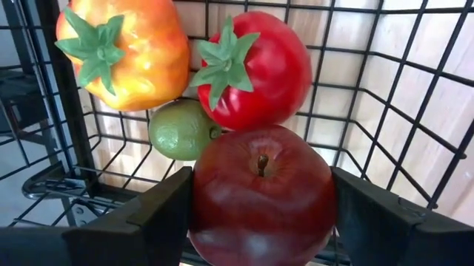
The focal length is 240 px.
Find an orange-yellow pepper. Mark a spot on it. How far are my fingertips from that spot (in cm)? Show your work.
Where the fingertips would meet: at (261, 177), depth ≈ 11.0 cm
Orange-yellow pepper: at (138, 48), depth ≈ 13.1 cm
Ahead = object depth - fingertip depth = 13.1 - 11.0 = 2.1 cm
Right of the fingertips ≈ -6.5 cm
Down from the fingertips ≈ -6.7 cm
Straight-line distance = √(ahead² + right² + down²) = √(2.1² + (-6.5)² + (-6.7)²) = 9.6 cm
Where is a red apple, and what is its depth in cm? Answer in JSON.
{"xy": [265, 207], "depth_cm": 8.1}
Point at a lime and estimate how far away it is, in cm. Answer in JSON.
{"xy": [183, 129], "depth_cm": 16.7}
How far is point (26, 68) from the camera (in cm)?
20.5
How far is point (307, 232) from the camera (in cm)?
8.3
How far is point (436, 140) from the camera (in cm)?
10.3
